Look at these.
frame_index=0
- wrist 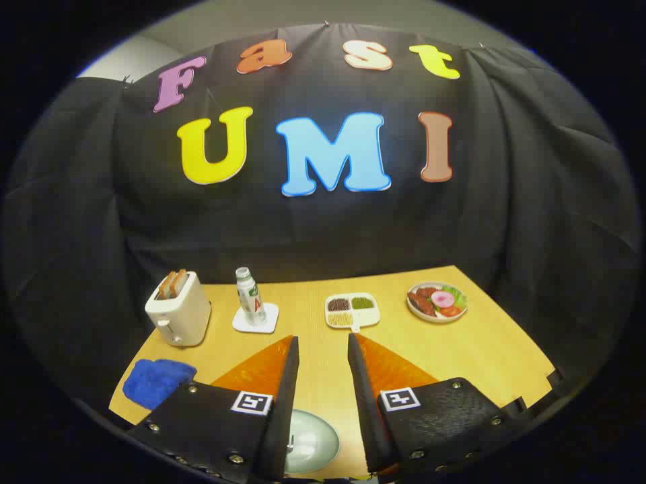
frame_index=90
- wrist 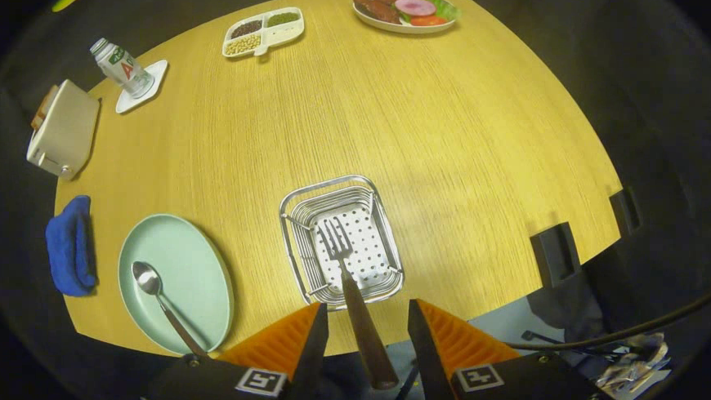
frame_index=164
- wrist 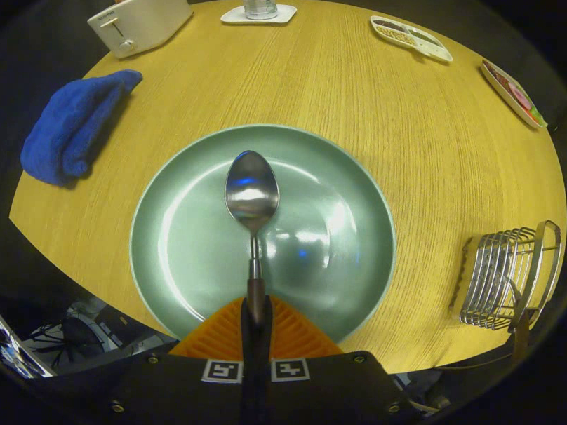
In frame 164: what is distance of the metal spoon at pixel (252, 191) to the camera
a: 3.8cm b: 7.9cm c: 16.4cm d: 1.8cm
c
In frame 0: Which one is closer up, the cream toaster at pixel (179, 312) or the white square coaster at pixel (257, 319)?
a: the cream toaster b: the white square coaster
a
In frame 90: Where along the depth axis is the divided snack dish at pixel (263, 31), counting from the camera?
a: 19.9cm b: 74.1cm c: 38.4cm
c
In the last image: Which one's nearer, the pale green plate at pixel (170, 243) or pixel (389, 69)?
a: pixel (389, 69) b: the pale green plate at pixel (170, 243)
b
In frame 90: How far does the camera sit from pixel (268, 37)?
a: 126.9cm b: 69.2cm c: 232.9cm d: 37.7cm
d
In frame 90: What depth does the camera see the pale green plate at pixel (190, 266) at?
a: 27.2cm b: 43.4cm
a
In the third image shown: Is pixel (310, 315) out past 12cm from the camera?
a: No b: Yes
b
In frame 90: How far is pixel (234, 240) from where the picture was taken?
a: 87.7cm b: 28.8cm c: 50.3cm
b
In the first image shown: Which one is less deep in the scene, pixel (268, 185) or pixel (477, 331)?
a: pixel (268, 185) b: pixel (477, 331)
b
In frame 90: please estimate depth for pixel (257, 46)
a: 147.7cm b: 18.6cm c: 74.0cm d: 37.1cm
d
